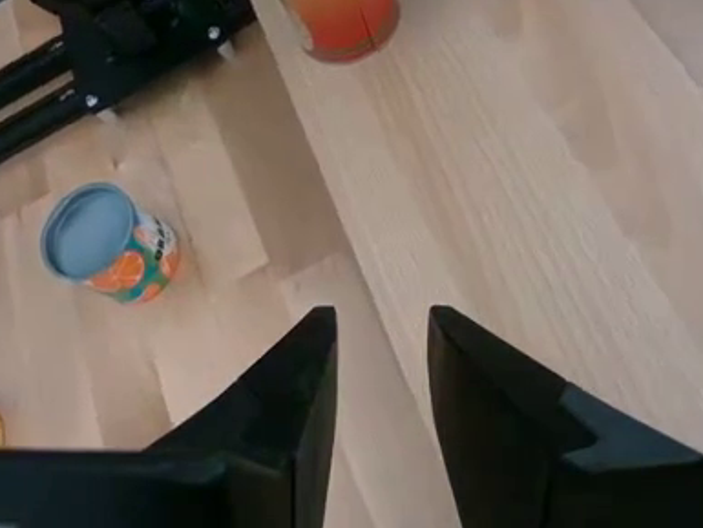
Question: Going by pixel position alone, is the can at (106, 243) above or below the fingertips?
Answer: In the photo, the can at (106, 243) is above the fingertips.

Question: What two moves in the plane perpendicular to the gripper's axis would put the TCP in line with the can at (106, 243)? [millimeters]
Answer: In the tool frame, pointing the fingers straight at the can at (106, 243) calls for a shift of 142 millimeters to the left and 76 millimeters down.

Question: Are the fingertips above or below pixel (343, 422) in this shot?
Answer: The fingertips appear above pixel (343, 422) in the shot.

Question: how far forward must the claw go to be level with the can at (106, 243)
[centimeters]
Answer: 23.2 centimeters more.

